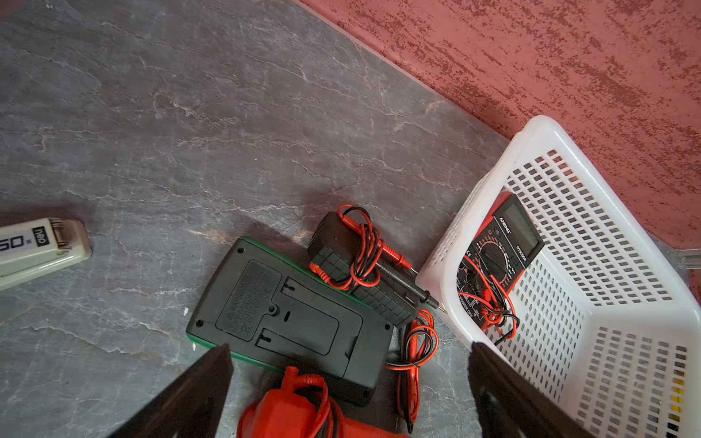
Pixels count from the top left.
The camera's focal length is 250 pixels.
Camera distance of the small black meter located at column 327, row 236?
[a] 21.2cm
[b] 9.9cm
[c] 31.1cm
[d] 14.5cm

[a]

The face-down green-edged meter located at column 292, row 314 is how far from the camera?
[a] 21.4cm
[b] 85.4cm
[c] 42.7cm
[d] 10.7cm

[a]

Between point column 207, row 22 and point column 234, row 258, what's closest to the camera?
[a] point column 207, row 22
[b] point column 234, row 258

[b]

